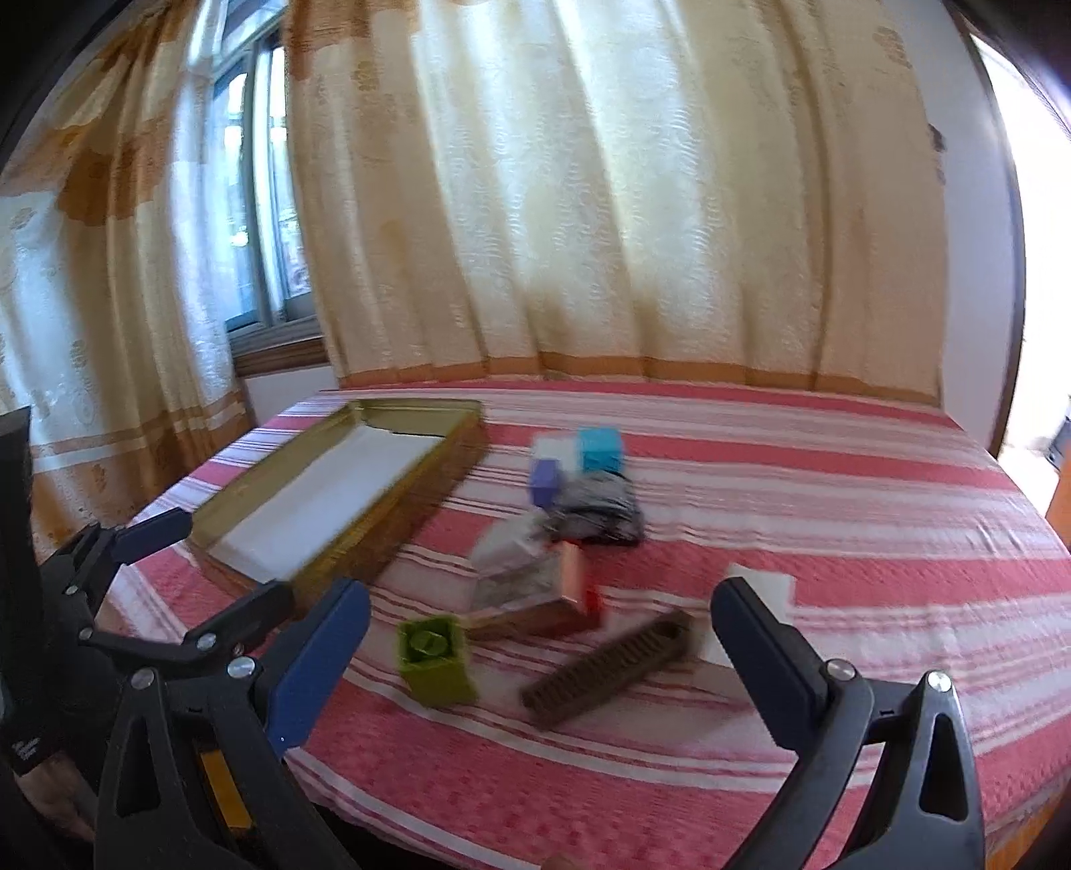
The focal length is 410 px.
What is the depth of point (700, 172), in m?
0.395
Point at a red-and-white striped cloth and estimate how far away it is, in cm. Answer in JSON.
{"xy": [760, 463], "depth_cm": 36.1}
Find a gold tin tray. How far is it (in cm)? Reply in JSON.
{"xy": [369, 542], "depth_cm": 26.7}
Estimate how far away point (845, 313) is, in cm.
42.7
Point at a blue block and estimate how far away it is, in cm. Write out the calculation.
Position in the image: (600, 448)
Edges: (578, 450), (622, 450)
Span in pixels = 622 − 578 = 44 px
Real span ≈ 3.1 cm
Depth = focal length × real span / span in pixels = 410 × 3.1 / 44 = 28.9 cm
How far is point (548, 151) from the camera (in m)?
0.438
